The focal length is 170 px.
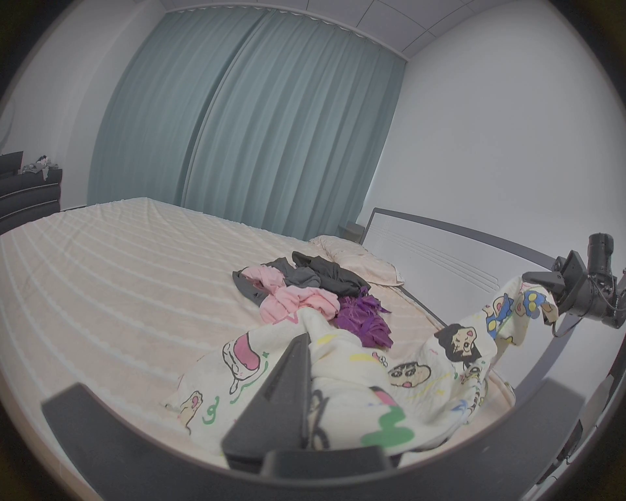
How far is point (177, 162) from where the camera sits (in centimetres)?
120.0

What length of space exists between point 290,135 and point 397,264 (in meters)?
1.400

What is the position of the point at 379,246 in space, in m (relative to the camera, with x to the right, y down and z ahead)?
(0.517, -0.031, 1.242)

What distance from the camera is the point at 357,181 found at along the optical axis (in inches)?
66.04

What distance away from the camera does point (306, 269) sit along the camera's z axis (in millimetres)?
513

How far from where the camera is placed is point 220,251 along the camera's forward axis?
67.2 cm

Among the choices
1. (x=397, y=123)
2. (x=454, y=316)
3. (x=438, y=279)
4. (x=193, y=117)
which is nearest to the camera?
(x=454, y=316)

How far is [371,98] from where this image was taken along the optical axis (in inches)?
53.45

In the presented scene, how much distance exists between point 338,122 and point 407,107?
0.723 m

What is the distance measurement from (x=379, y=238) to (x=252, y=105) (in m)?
1.630

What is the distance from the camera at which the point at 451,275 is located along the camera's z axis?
641 mm

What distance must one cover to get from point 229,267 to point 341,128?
1.645 meters

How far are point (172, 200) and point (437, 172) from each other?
2.149 m

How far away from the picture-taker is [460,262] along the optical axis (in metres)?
0.614

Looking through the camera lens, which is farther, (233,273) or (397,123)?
(397,123)

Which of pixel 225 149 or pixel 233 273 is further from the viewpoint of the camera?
pixel 225 149

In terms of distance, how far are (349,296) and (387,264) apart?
56.4 centimetres

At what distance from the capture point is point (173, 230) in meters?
0.685

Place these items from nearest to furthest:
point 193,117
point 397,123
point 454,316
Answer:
point 454,316
point 193,117
point 397,123

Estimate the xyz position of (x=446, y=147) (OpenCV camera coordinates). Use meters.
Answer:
(0.851, -0.649, 0.783)

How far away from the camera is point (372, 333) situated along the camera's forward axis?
40.1 centimetres

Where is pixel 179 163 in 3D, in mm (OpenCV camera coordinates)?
(-1222, -801, 1210)

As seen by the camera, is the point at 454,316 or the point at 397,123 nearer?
the point at 454,316
